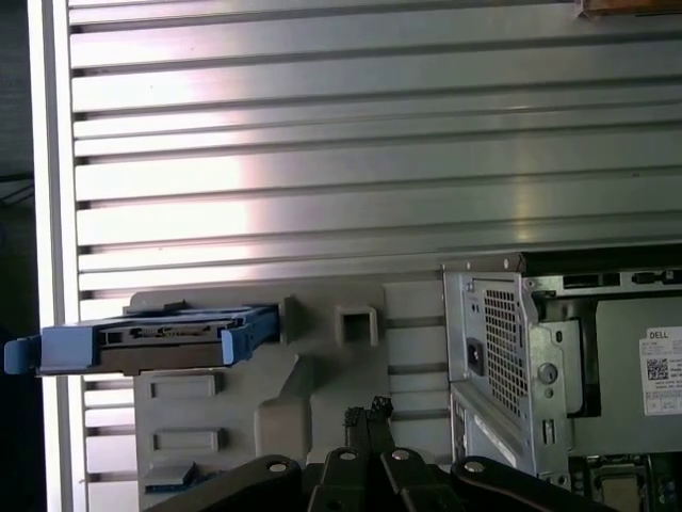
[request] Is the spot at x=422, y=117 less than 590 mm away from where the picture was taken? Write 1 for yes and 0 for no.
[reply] 1
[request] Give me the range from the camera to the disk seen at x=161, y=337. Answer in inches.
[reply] 8.3 in
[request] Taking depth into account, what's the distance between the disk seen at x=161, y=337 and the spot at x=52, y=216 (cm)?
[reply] 24.5 cm
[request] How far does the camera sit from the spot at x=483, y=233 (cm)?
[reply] 36.5 cm
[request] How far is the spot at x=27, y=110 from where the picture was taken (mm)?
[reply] 1235 mm
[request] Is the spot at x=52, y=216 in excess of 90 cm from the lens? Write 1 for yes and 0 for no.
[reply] 0
